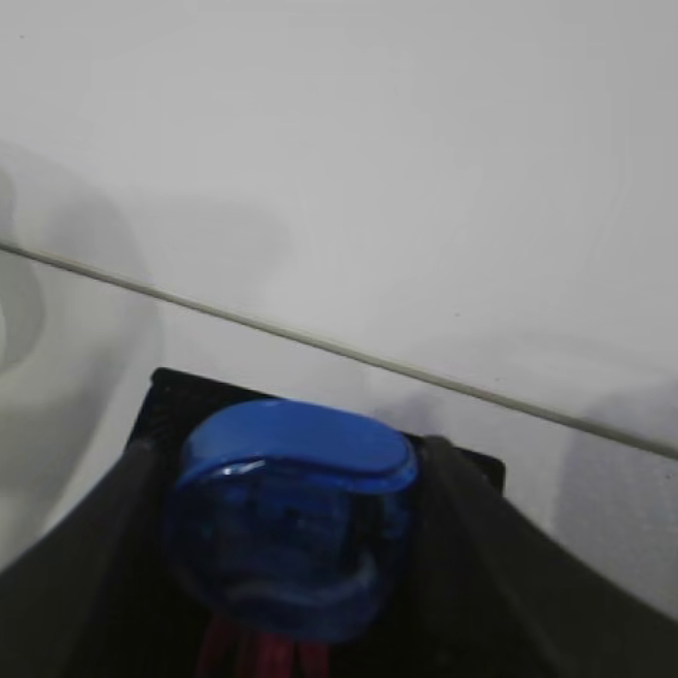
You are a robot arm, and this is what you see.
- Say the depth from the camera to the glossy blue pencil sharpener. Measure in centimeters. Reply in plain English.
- The camera is 10.2 centimetres from the glossy blue pencil sharpener.
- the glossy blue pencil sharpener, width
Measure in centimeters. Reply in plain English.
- The glossy blue pencil sharpener: about 3.7 centimetres.
